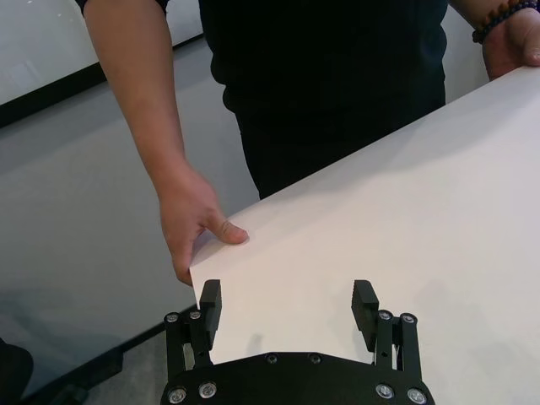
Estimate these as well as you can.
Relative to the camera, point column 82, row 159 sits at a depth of 111.2 centimetres.
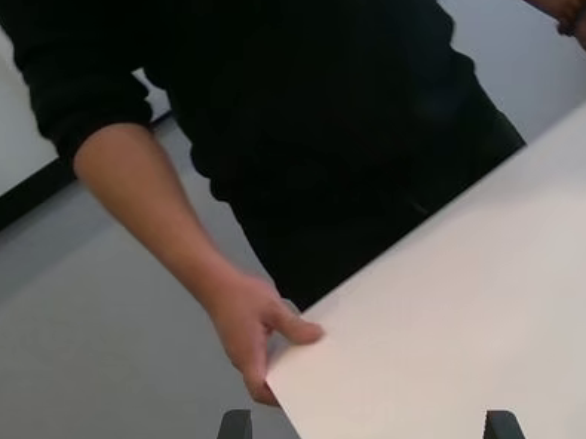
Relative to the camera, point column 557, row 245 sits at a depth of 44.8 centimetres.
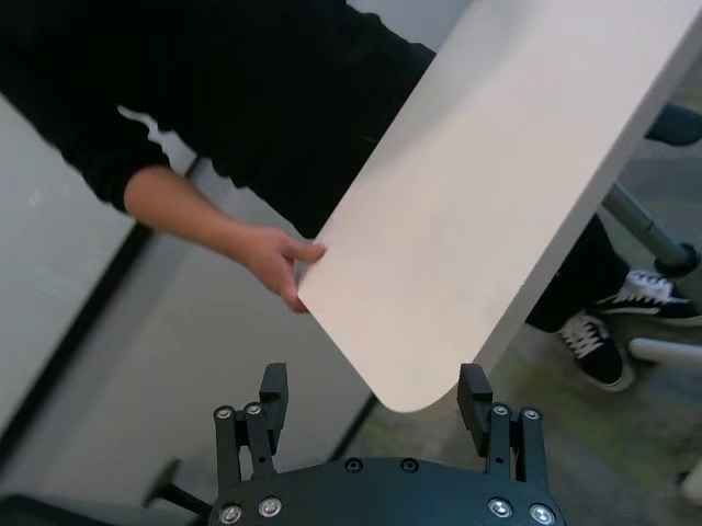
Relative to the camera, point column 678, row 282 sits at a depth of 53.3 centimetres.
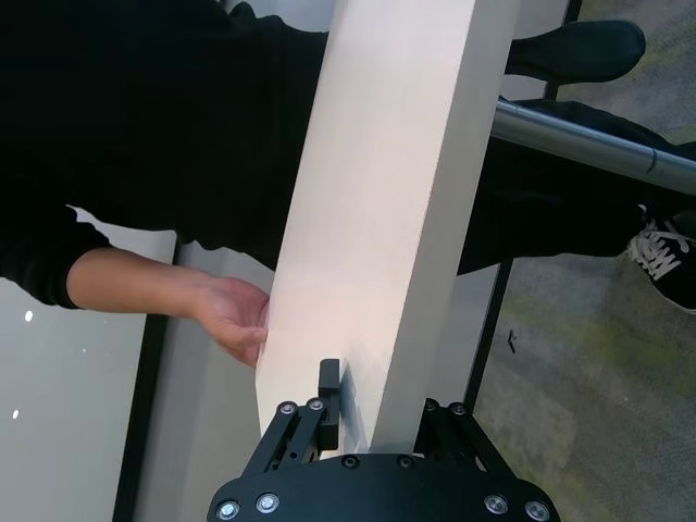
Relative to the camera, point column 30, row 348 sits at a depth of 107.9 centimetres.
